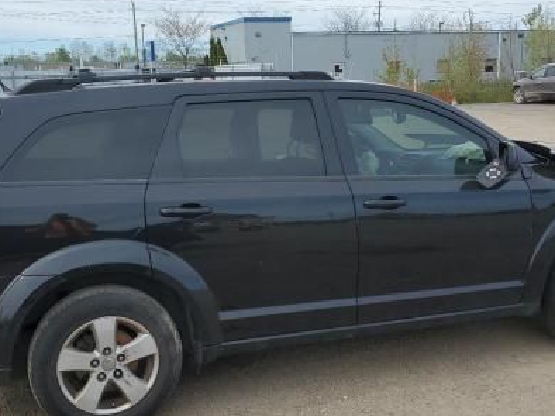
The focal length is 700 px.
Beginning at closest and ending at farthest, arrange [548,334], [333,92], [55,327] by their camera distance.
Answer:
[55,327], [333,92], [548,334]

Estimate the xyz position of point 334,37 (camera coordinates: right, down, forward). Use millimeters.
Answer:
(4118, -12361, 51643)

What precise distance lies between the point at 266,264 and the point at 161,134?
0.87 m

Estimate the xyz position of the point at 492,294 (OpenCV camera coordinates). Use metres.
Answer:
(1.29, 0.52, 4.28)

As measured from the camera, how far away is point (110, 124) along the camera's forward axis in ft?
11.7

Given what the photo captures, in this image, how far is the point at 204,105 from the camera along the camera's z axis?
12.3ft

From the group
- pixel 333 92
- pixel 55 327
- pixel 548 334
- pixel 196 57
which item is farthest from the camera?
pixel 196 57

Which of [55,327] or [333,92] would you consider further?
[333,92]

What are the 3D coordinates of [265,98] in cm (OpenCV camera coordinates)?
(-7, -60, 388)

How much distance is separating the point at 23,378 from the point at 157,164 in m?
1.30

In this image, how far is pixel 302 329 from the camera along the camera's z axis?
3.83 m

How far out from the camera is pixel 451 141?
4.31 metres

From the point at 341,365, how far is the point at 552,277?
1.45m

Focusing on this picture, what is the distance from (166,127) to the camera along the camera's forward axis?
3.65m

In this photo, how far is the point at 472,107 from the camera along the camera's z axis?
106 feet

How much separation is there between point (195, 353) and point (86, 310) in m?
0.66

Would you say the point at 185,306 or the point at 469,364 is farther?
the point at 469,364

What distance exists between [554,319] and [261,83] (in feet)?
7.86

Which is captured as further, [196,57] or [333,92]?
[196,57]

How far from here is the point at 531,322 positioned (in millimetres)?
5092

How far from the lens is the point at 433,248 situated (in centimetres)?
405

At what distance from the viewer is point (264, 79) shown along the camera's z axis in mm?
4025

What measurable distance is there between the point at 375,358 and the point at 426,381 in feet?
1.42
